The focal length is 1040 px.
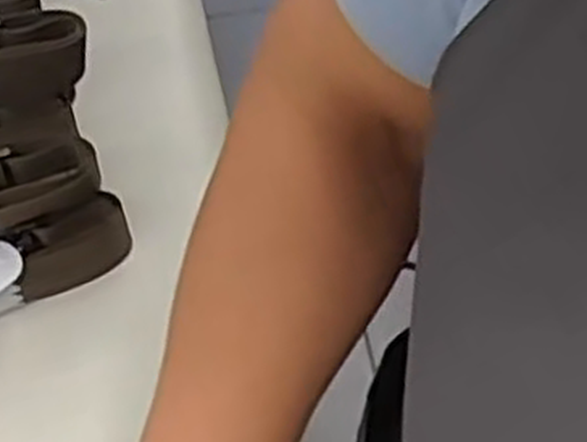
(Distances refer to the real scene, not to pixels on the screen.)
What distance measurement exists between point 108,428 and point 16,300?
0.296ft

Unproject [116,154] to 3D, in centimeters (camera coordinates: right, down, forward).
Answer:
(-11.0, -4.2, 64.2)

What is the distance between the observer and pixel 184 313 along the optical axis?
41.7cm

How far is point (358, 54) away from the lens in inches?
14.19

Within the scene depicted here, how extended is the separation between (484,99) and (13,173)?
1.188 ft

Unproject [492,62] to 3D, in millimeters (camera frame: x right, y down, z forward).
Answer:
(50, -40, 259)

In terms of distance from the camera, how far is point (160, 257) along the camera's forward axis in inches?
24.28

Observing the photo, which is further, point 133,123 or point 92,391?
point 133,123

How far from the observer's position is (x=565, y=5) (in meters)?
0.240

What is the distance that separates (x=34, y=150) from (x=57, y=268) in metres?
0.069

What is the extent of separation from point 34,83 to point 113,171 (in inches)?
3.16

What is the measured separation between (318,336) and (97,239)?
0.229 m

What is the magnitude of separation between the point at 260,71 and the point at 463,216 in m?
0.134

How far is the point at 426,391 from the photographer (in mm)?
286

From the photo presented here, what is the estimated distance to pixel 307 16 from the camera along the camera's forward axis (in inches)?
14.40

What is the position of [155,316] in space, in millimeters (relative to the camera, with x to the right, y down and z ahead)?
(-79, 54, 596)

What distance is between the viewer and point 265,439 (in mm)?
406

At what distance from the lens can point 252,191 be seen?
383mm

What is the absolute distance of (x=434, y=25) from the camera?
1.032 feet
